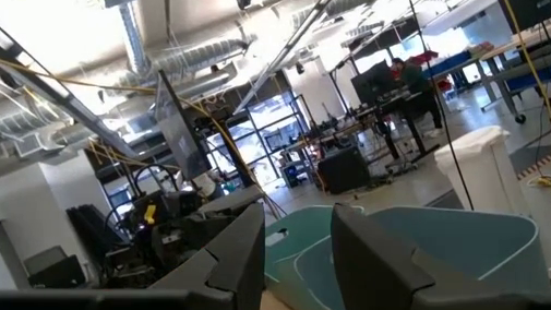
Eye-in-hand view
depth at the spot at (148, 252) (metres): 0.705
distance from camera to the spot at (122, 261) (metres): 0.781
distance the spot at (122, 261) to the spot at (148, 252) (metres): 0.122
